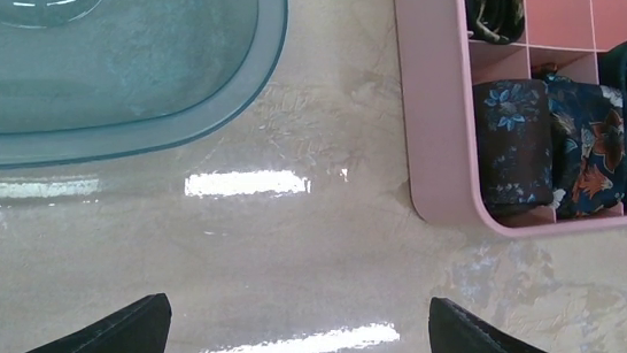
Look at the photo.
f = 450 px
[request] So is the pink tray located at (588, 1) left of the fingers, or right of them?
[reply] Right.
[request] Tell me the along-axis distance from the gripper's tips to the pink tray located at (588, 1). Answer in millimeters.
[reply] Around 238 millimeters.
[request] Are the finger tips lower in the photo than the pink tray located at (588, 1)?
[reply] Yes.
